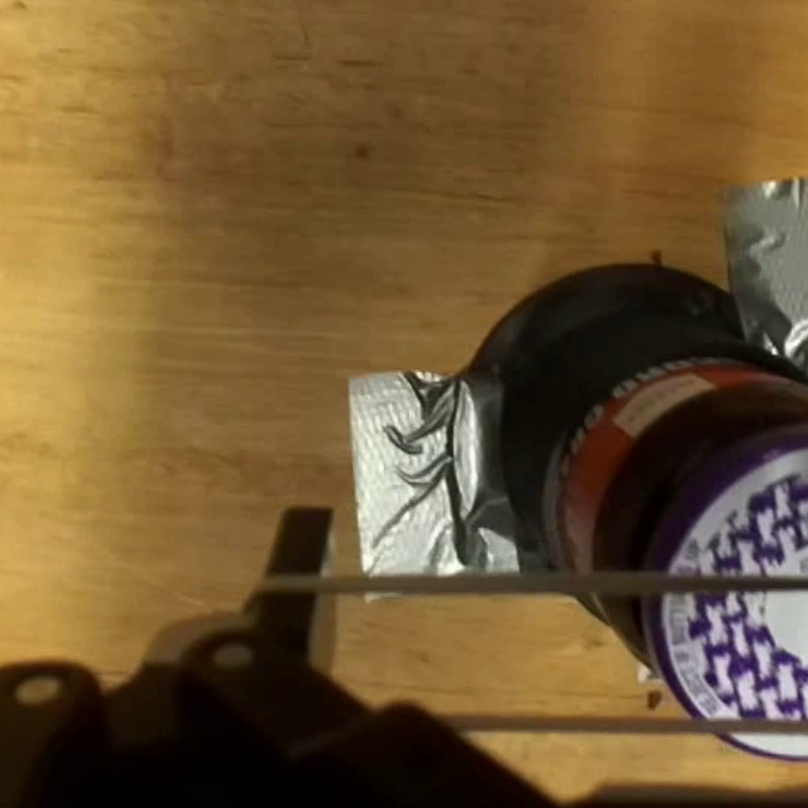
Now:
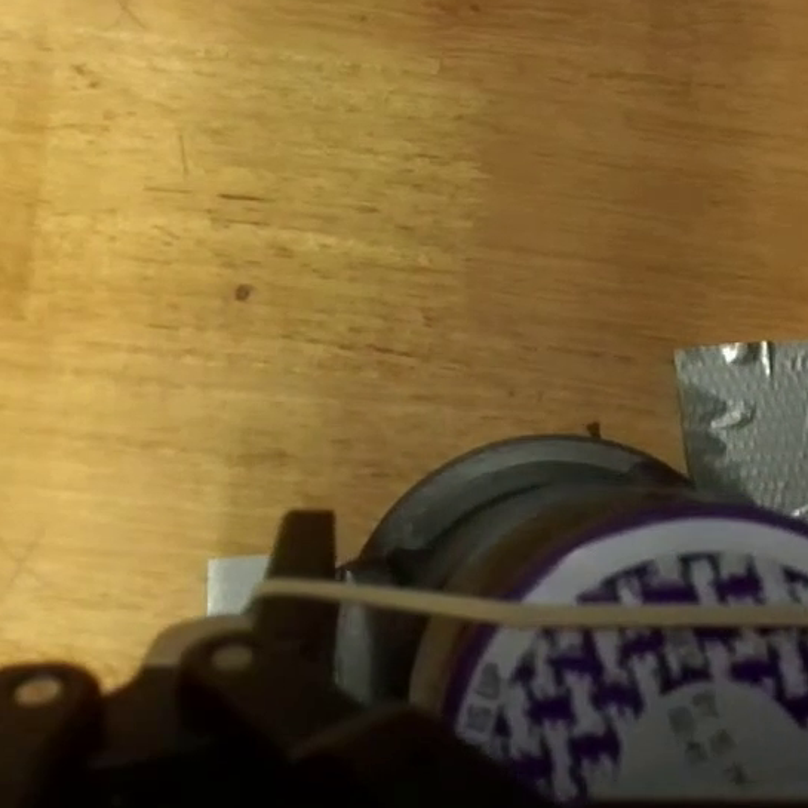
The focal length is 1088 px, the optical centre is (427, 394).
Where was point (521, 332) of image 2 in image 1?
[599, 177]
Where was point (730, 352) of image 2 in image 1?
[768, 188]
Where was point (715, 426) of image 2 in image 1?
[753, 250]
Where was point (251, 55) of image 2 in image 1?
out of view
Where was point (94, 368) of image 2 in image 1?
[240, 222]
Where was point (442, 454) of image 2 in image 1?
[535, 282]
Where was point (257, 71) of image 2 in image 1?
out of view
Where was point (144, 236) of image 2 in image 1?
[273, 102]
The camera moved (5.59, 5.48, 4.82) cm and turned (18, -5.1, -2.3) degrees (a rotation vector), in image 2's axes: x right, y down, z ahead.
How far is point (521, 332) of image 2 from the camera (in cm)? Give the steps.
Same point in image 1: (599, 177)
Lens distortion: small
Corrected for the turn = (599, 177) rotated by (-18, 5.1, 2.3) degrees = (700, 531)
Parallax in y = 531 − 332 = 199 px
Pixels from centre = 531 − 394 = 137 px
Depth = (focal length × move down − pixels from centre × move ahead) / parallax = (1088 × 5.48 − 137 × 4.82) / 199 = (5962.24 − 660.34) / 199 = 5301.9 / 199 = 26.6 cm
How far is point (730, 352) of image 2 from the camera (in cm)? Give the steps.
Same point in image 1: (768, 188)
Lens distortion: small
Corrected for the turn = (768, 188) rotated by (-18, 5.1, 2.3) degrees = (877, 548)
Parallax in y = 548 − 352 = 196 px
Pixels from centre = 548 − 394 = 154 px
Depth = (focal length × move down − pixels from centre × move ahead) / parallax = (1088 × 5.48 − 154 × 4.82) / 196 = (5962.24 − 742.28) / 196 = 5219.96 / 196 = 26.6 cm
